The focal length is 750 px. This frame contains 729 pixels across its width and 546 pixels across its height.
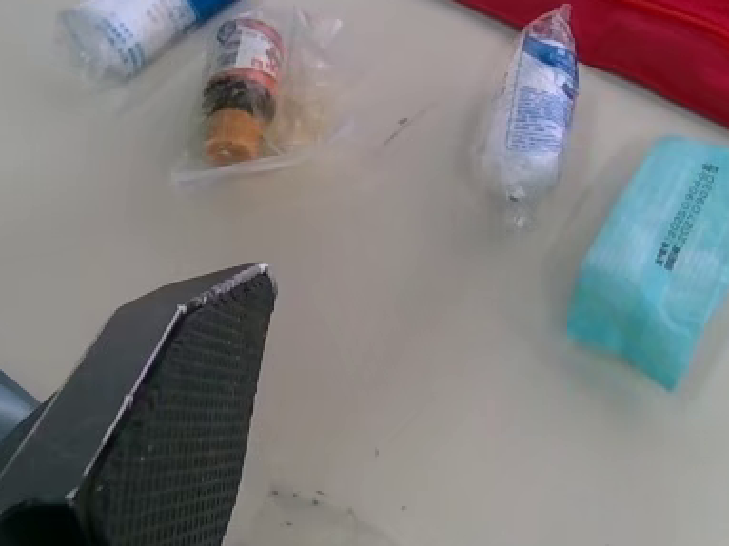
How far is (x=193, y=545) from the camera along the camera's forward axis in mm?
76

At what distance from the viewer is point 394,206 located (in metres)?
0.28

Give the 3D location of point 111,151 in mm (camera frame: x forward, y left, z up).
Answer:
(298, 97, 48)

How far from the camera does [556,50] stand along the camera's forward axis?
280 mm

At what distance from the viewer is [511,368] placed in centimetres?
23.9

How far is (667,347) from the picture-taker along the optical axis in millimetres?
217

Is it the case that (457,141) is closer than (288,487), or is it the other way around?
(288,487)

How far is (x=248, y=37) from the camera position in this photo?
0.30 metres

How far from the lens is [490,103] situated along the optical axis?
302 millimetres

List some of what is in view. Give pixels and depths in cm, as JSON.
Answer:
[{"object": "teal pack", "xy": [674, 257], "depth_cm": 22.4}]

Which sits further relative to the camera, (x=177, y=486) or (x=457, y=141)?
(x=457, y=141)

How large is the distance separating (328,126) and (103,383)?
24.0cm

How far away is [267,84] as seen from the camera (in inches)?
11.45

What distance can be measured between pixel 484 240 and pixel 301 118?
0.09 metres

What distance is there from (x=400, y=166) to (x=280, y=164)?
1.79 inches

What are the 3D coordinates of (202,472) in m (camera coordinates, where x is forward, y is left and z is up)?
(0.079, 0.016, -0.020)

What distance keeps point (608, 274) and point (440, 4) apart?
0.17 meters

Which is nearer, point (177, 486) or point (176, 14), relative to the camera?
point (177, 486)
